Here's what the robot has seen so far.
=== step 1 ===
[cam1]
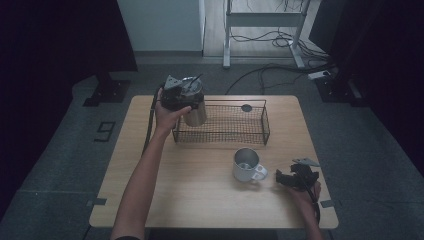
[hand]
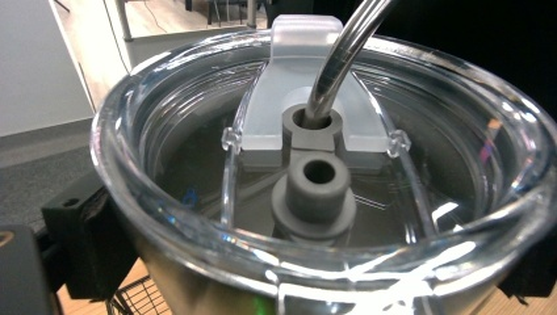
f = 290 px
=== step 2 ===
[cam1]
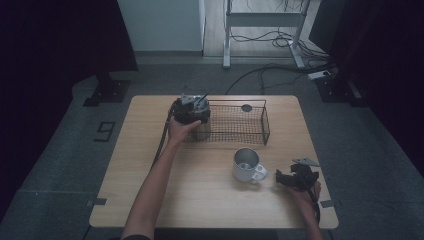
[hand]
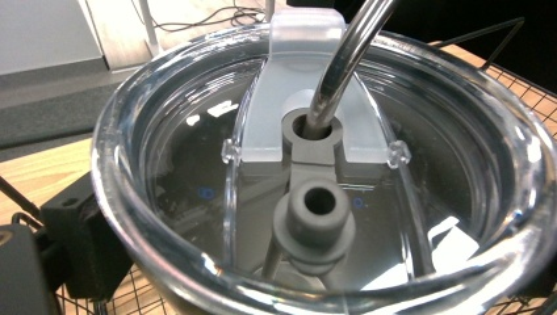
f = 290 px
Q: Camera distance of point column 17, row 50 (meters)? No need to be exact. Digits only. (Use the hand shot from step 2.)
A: 1.2
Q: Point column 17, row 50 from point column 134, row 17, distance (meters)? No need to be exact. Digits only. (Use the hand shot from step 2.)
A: 0.8
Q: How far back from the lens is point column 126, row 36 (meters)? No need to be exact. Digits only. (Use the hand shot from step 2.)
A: 1.6
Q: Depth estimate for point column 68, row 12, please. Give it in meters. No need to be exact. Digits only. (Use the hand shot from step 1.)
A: 2.9
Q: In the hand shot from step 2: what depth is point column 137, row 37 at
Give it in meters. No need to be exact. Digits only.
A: 1.6
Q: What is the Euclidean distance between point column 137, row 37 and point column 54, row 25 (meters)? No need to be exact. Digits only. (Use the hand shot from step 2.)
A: 0.5
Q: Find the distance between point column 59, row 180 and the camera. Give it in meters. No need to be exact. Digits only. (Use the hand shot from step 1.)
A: 1.2
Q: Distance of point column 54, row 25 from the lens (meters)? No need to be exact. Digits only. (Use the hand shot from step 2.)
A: 1.2
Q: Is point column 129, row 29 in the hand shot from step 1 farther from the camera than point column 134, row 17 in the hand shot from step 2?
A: no
